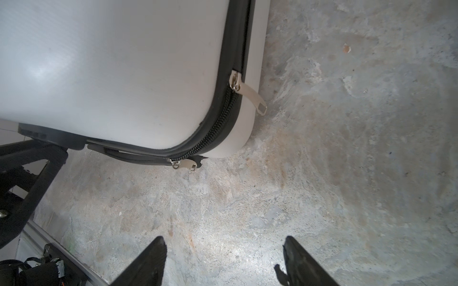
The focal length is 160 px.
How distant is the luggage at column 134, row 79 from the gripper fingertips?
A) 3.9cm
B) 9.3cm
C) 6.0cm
B
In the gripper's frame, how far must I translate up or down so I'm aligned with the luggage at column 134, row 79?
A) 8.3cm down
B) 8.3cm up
B
